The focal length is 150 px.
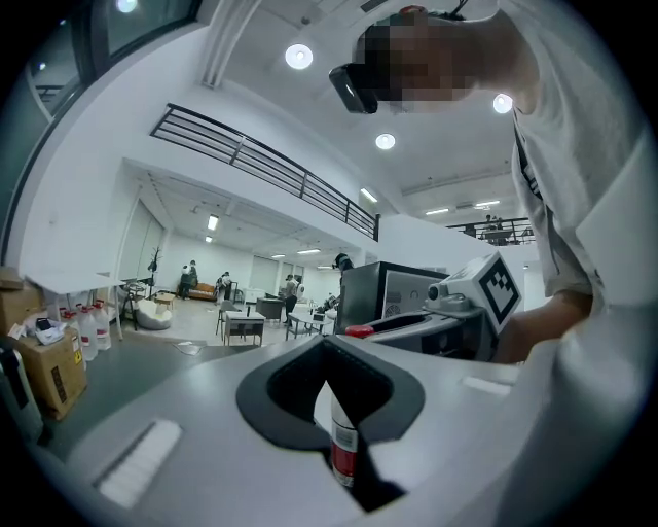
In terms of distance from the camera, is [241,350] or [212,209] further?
[212,209]

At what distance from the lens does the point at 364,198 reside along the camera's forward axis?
21.087 feet

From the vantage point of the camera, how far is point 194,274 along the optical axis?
546.5 centimetres

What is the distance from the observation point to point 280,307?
528.1 centimetres

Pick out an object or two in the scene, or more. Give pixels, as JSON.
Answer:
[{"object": "red label", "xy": [344, 461]}, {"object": "black box", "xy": [396, 292]}]

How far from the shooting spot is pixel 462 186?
4.83m

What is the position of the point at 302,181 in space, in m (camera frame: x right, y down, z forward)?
(-0.491, -1.812, 3.373)

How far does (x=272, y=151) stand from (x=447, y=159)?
5673 mm

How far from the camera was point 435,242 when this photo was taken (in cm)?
382.0

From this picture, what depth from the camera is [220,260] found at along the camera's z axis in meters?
6.00

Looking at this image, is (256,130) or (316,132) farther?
(316,132)

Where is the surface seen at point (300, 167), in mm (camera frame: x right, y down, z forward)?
(-539, -2148, 3284)

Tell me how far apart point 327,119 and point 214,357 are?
5768 millimetres

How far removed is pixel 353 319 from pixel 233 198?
2720 millimetres

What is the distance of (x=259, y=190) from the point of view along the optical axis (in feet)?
8.18

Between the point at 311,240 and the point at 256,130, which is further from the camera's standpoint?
the point at 311,240

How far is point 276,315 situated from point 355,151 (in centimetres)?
628.6

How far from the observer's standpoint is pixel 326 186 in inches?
155.55
